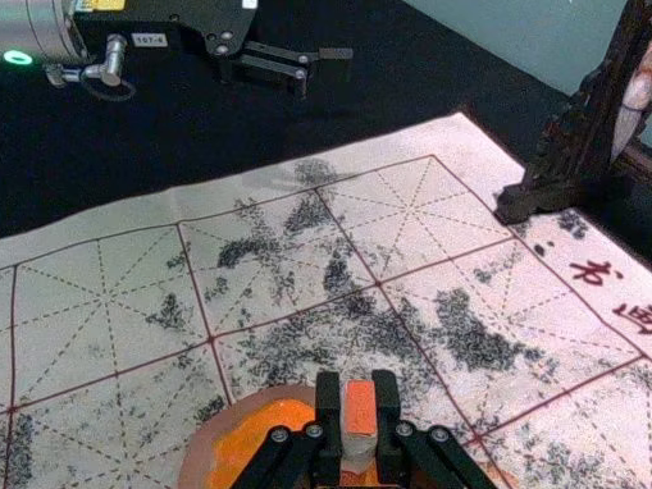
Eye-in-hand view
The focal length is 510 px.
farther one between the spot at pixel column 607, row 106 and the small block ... spot at pixel column 607, row 106
